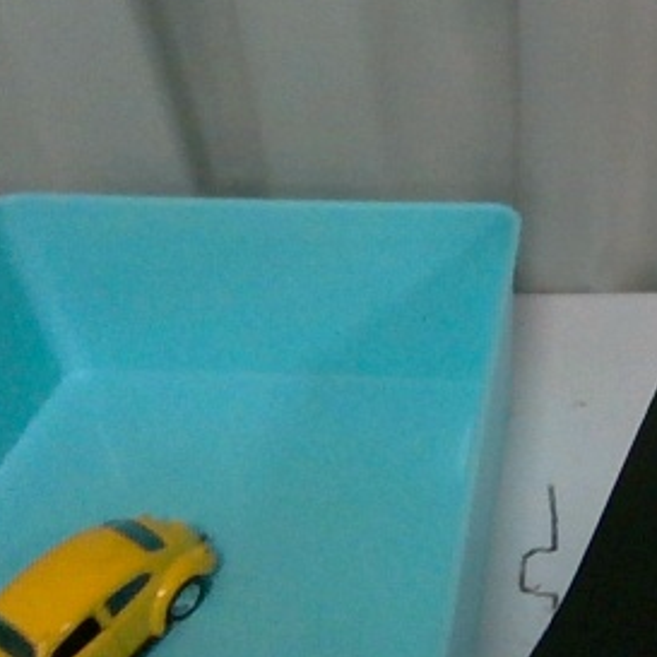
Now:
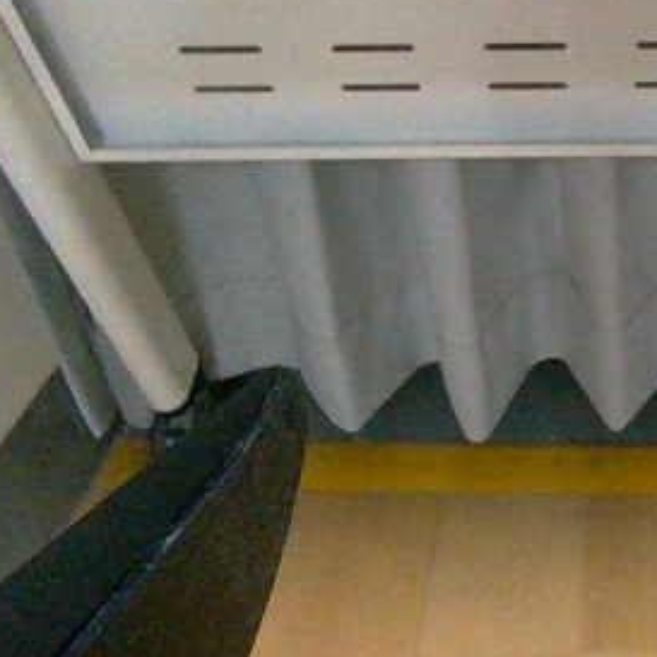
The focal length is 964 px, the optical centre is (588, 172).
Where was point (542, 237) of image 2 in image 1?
hidden
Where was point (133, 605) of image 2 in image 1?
on the gripper
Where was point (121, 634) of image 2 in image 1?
on the gripper
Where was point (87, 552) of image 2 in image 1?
on the gripper
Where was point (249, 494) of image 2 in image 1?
on the gripper
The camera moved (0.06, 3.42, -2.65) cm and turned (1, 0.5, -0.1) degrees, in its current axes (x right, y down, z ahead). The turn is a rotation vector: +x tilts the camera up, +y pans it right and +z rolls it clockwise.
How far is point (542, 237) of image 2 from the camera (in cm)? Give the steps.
Same point in image 1: hidden, so can't triangulate
Depth by eye ≈ 76.1 cm
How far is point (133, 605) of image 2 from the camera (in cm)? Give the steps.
Same point in image 1: it moves with the camera, so can't triangulate
Depth by eye ≈ 7.0 cm
